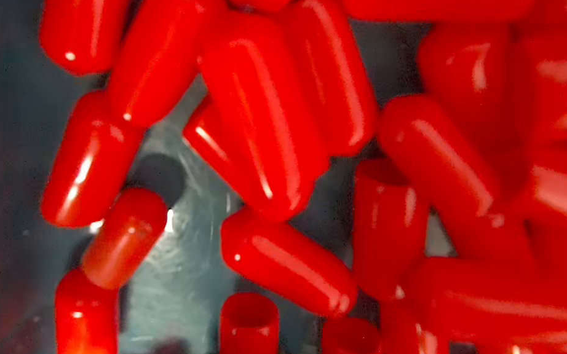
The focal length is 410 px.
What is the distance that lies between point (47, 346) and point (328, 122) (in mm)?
72

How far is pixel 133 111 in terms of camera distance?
0.06 metres

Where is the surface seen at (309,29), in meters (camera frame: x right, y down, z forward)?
(0.003, -0.019, 0.055)

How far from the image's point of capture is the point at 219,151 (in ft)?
0.21

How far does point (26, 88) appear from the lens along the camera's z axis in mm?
57

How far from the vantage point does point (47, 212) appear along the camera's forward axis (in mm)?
66

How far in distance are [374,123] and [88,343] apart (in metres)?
0.07

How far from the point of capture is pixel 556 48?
5.4 centimetres

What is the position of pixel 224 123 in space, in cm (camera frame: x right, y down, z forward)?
(-0.8, -0.7, 5.6)

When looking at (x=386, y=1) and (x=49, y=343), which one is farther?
(x=49, y=343)

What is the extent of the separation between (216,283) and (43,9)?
5.7cm

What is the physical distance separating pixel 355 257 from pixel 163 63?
0.149ft

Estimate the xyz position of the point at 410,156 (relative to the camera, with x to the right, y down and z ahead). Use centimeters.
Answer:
(1.8, -0.3, 6.1)

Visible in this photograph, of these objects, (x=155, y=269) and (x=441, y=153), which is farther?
(x=155, y=269)

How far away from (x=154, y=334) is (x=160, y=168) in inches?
1.57

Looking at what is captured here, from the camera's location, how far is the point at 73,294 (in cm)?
7.7

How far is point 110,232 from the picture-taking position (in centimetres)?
7.1

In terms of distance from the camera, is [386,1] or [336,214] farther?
[336,214]

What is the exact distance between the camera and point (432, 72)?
6.0 centimetres

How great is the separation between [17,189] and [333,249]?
0.188 ft

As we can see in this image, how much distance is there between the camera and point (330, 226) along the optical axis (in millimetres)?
82
